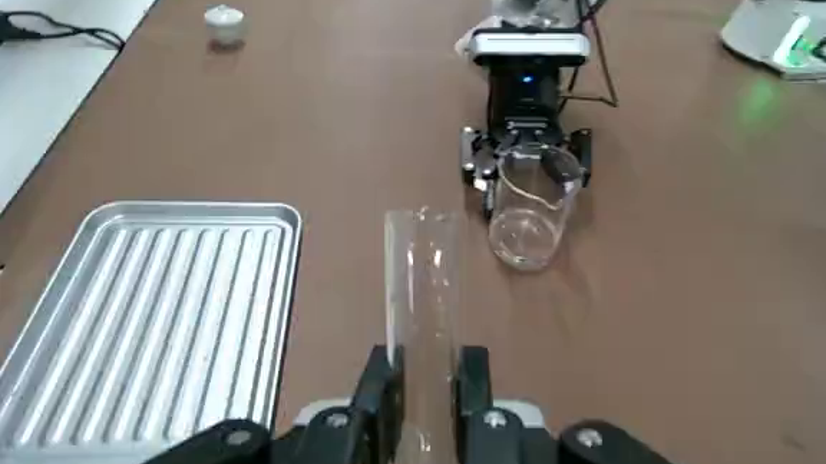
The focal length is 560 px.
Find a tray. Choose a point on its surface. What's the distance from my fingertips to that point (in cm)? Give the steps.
Where the fingertips would meet: pixel (431, 375), depth ≈ 15.6 cm
Tray: pixel (151, 341), depth ≈ 43.9 cm
Forward = object depth - fingertip depth = 43.9 - 15.6 = 28.3 cm
Right of the fingertips ≈ -23.8 cm
Down from the fingertips ≈ 6.6 cm
Distance = √(forward² + right² + down²) = √(28.3² + (-23.8)² + 6.6²) = 37.6 cm
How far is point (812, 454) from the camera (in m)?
0.435
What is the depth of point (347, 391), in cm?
43.2
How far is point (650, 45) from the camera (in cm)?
92.1
